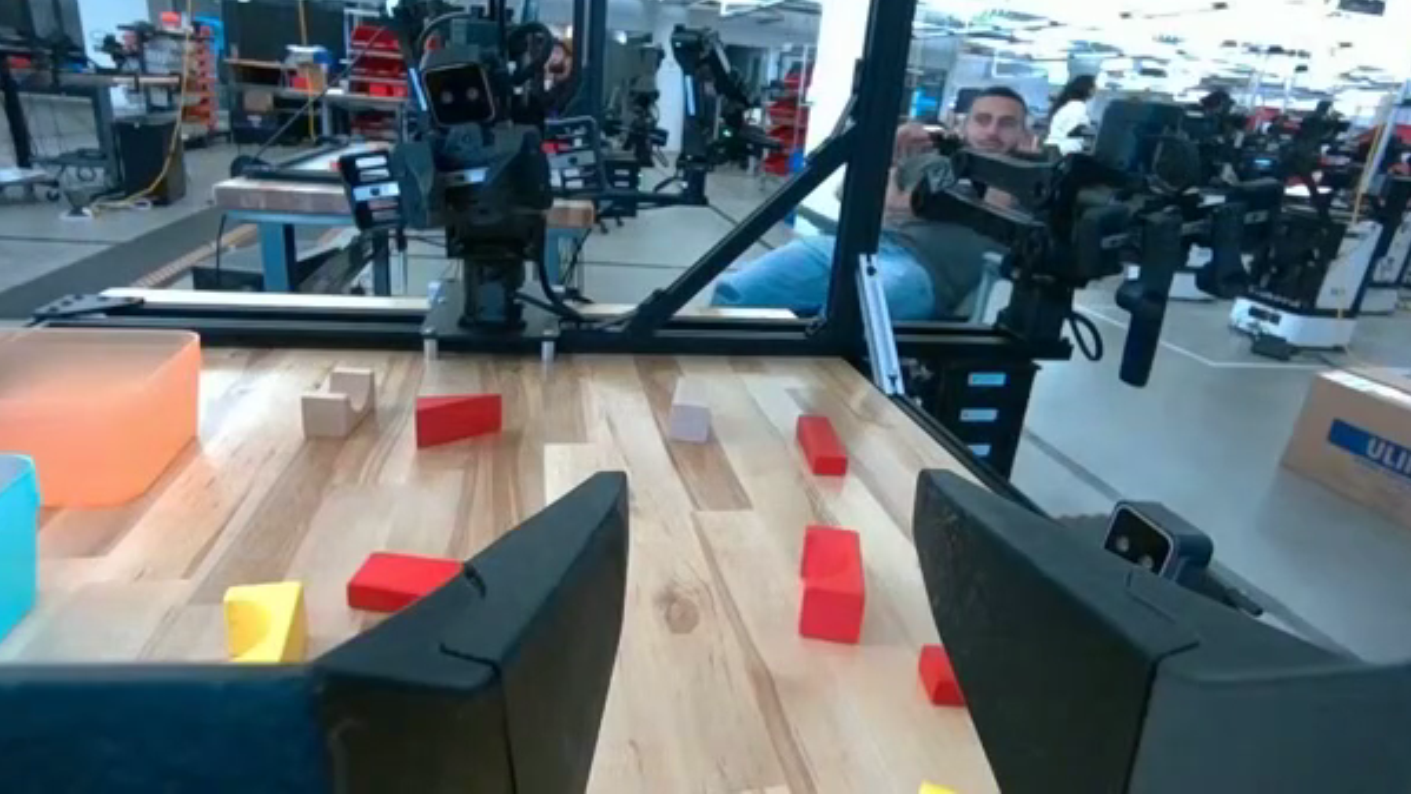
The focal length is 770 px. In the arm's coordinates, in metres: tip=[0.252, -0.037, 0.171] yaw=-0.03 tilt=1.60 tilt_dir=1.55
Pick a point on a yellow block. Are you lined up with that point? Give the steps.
Yellow block: at (262, 606)
Where the gripper would land if lowered straight down: below the picture
Error right in the picture ≈ -0.188 m
Error up in the picture ≈ 0.174 m
Picture right, in the arm's axes = (cos(yaw), sin(yaw)) = (cos(-0.03), sin(-0.03)) = (1.000, -0.030)
Picture up, in the arm's axes = (-sin(yaw), cos(yaw)) = (0.030, 1.000)
Move = error right * picture right + error up * picture up = -0.188 * (1.000, -0.030) + 0.174 * (0.030, 1.000) = (-0.183, 0.180) m
Goal = tip + move = (0.252, -0.037) + (-0.183, 0.180) = (0.069, 0.143) m
Length of the move = sqrt((-0.183)^2 + 0.180^2) = 0.257 m
Lined up (within 0.02 m)? 0.257 >= 0.02, so no
